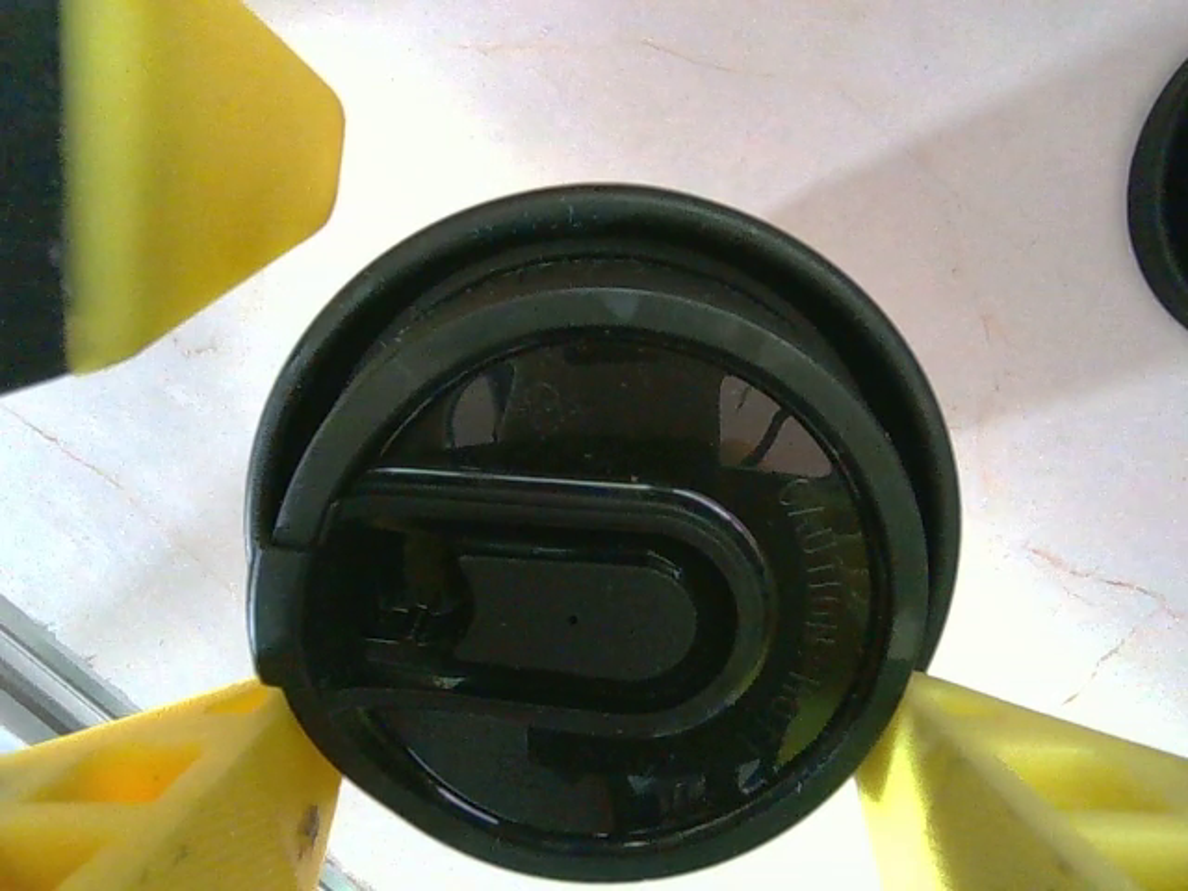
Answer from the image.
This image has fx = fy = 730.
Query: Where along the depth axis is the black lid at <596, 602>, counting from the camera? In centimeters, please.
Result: 7.8 centimeters.
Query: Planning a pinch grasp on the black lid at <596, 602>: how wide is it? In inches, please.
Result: 3.2 inches.
